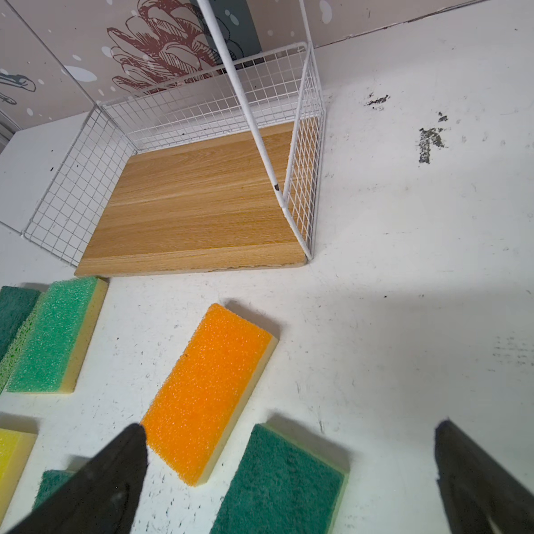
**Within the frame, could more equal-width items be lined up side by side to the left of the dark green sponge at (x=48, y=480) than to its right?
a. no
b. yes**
a

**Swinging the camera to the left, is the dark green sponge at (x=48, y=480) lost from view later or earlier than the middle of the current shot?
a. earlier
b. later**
b

